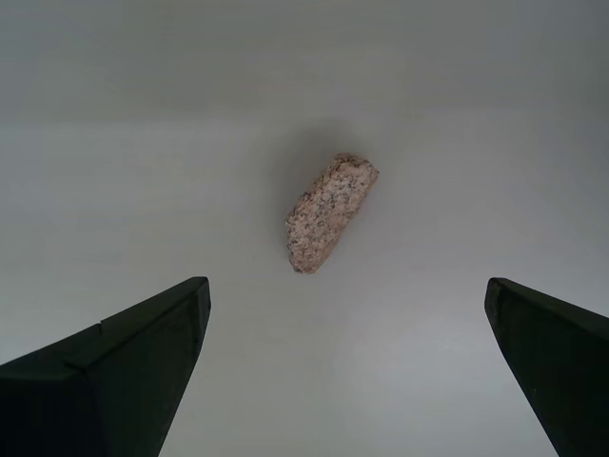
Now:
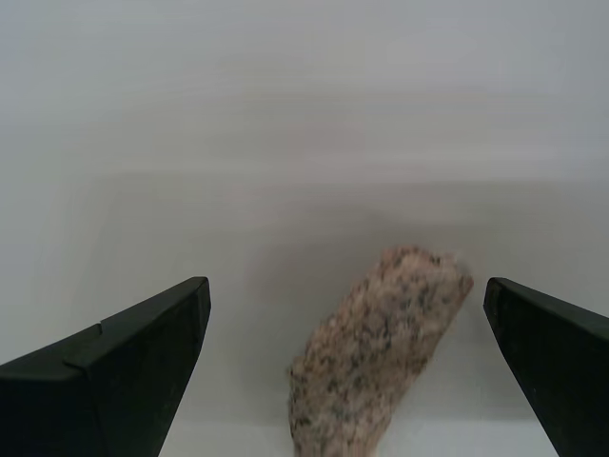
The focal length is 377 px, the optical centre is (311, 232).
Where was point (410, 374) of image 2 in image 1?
[345, 219]
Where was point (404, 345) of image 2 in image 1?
[341, 205]
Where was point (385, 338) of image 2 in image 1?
[332, 203]
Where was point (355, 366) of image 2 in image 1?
[317, 216]
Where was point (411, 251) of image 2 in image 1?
[345, 161]
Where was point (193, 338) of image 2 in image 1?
on the gripper
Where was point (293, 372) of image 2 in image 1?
[288, 220]
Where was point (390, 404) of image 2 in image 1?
[335, 232]
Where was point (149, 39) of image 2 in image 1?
out of view
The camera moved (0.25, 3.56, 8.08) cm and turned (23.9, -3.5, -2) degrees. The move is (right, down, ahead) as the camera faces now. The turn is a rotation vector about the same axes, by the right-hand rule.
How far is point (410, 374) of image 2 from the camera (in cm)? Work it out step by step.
In image 1: (345, 219)
Lens distortion: small
Corrected for the turn = (345, 219) rotated by (-23.9, 3.5, 2) degrees = (370, 386)
Parallax in x = 370 - 410 = -40 px
Pixels from centre = 370 - 311 = 59 px
Depth = (focal length × move right - pixels from centre × move ahead) / parallax = (377 × 0.25 - 59 × 8.08) / (-40) = (94.25 - 476.72) / (-40) = -382.47 / (-40) = 9.6 cm
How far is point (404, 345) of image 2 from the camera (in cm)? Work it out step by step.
In image 1: (341, 205)
Lens distortion: small
Corrected for the turn = (341, 205) rotated by (-23.9, 3.5, 2) degrees = (365, 370)
Parallax in x = 365 - 404 = -39 px
Pixels from centre = 365 - 311 = 54 px
Depth = (focal length × move right - pixels from centre × move ahead) / parallax = (377 × 0.25 - 54 × 8.08) / (-39) = (94.25 - 436.32) / (-39) = -342.07 / (-39) = 8.8 cm
